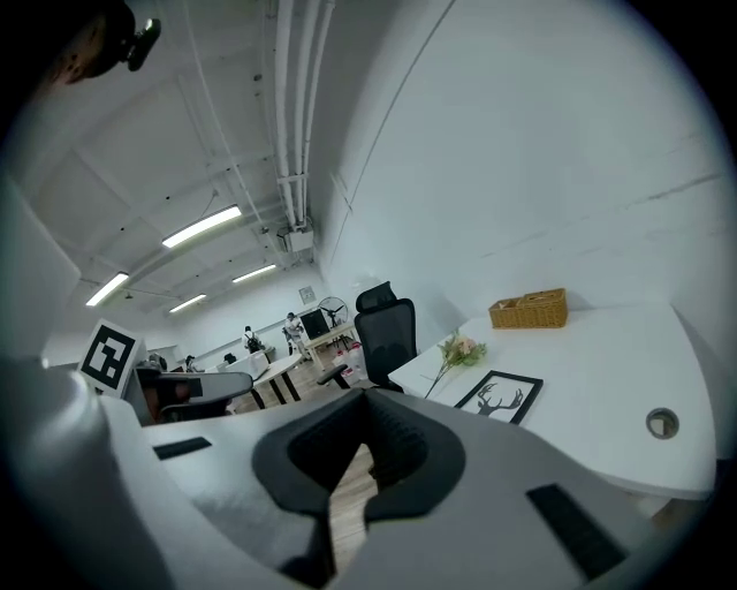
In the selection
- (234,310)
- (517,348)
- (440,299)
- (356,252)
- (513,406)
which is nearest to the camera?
(513,406)

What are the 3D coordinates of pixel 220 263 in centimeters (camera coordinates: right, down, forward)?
(-372.2, -88.8, 358.2)

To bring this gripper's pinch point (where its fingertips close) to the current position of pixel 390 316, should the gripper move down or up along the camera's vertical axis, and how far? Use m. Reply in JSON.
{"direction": "down", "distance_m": 0.067}

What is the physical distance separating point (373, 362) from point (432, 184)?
3.921ft

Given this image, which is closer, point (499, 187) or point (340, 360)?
point (499, 187)

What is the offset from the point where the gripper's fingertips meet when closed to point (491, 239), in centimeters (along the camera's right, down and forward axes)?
(56.9, -32.4, 56.8)

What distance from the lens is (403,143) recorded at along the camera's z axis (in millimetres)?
852

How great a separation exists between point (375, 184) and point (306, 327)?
2.528 metres

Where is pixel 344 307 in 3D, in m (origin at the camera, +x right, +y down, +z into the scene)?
(-0.521, 0.199, 3.909)

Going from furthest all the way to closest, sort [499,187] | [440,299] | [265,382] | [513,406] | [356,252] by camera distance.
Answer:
[356,252] > [265,382] > [440,299] > [499,187] > [513,406]

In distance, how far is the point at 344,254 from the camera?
8.433 feet

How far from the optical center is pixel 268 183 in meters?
2.477

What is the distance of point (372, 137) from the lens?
1.039 meters

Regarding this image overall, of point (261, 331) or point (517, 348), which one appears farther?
point (261, 331)

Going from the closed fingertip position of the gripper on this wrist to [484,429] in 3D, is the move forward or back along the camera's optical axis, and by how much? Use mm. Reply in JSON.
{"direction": "back", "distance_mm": 55}

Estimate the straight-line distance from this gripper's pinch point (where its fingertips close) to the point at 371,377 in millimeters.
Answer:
1202

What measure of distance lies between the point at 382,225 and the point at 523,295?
116.9 cm

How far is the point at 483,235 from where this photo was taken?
2.309 feet

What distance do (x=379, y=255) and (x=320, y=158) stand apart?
1673 millimetres

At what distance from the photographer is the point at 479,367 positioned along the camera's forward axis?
46.9 cm

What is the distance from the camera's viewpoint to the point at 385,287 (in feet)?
3.914

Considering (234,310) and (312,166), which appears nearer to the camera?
(312,166)

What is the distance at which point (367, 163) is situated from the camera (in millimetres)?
1229

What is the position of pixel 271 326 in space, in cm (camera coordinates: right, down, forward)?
(-264.8, 77.6, 438.1)

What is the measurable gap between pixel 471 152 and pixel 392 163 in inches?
24.19

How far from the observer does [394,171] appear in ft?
3.393

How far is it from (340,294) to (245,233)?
8.182 ft
